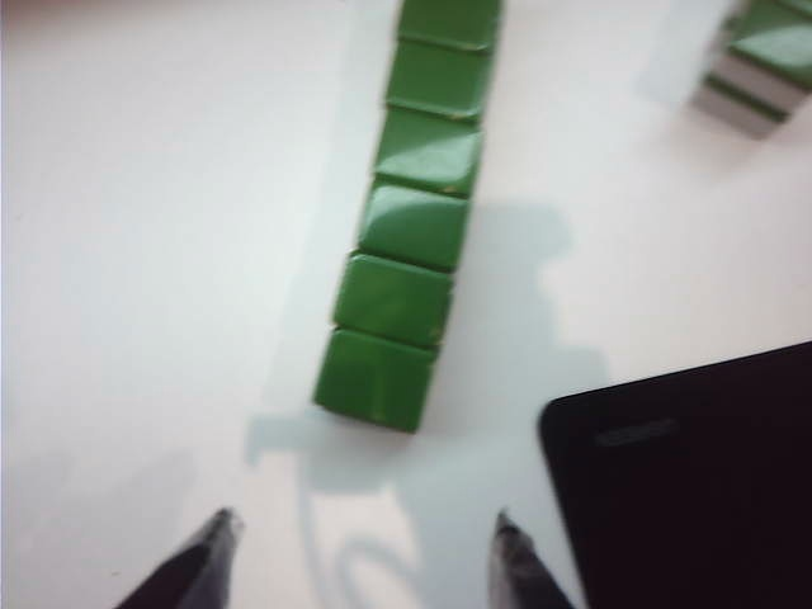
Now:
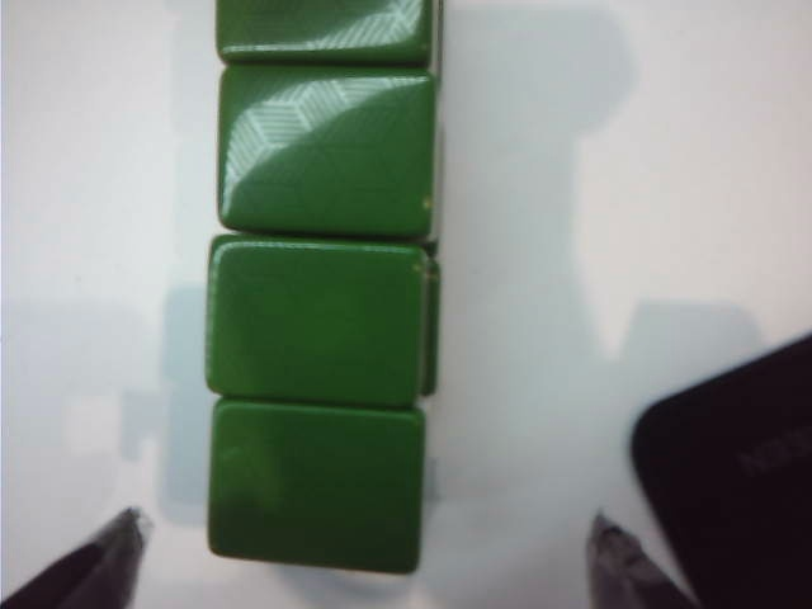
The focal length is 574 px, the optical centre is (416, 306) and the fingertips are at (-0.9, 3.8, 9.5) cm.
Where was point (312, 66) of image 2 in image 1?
[412, 187]
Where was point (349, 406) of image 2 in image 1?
[398, 343]
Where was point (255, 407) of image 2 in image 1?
[353, 335]
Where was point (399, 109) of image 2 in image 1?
[449, 213]
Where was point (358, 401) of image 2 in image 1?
[404, 340]
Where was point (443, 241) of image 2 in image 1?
[459, 288]
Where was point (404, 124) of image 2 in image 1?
[451, 220]
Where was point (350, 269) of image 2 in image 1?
[414, 278]
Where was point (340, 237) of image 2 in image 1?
[411, 263]
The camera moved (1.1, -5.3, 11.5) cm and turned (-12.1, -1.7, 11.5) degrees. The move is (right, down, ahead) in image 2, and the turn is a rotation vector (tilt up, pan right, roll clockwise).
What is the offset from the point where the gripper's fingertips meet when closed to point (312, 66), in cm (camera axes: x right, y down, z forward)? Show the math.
In image 1: (412, 187)
Lens distortion: small
Corrected for the turn = (412, 187) rotated by (12.1, 1.7, -11.5) degrees = (391, 55)
Disparity in x = 391 − 312 = 79 px
Pixels from centre = 391 − 416 = -25 px
Depth = (focal length × move right − pixels from centre × move ahead) ÷ disparity = (574 × 1.1 − (-25) × 11.5) ÷ 79 = (631.4 − (-287.5)) ÷ 79 = 918.9 ÷ 79 = 11.6 cm
Right of the camera = (x − centre x) × depth ÷ focal length = (312 − 416) × 11.6 ÷ 574 = -2.1 cm
Down from the camera = (y − centre y) × depth ÷ focal length = (66 − 306) × 11.6 ÷ 574 = -4.9 cm
Offset = (right, down, depth) − fingertips = (-2.1, -4.9, 11.6) − (-0.9, 3.8, 9.5) = (-1.2, -8.7, 2.1) cm
If I closed now, would that point be between the fingertips? no
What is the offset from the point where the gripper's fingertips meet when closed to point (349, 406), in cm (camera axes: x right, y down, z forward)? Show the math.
In image 1: (398, 343)
Lens distortion: small
Corrected for the turn = (398, 343) rotated by (12.1, 1.7, -11.5) degrees = (410, 223)
Disparity in y = 223 − 406 = -183 px
Pixels from centre = 223 − 306 = -83 px
Depth = (focal length × move down − pixels from centre × move ahead) ÷ disparity = (574 × (-5.3) − (-83) × 11.5) ÷ (-183) = (-3042.2 − (-954.5)) ÷ (-183) = -2087.7 ÷ (-183) = 11.4 cm
Right of the camera = (x − centre x) × depth ÷ focal length = (349 − 416) × 11.4 ÷ 574 = -1.3 cm
Down from the camera = (y − centre y) × depth ÷ focal length = (406 − 306) × 11.4 ÷ 574 = 2.0 cm
Offset = (right, down, depth) − fingertips = (-1.3, 2.0, 11.4) − (-0.9, 3.8, 9.5) = (-0.4, -1.8, 1.9) cm
If I closed now, would that point be between the fingertips? no
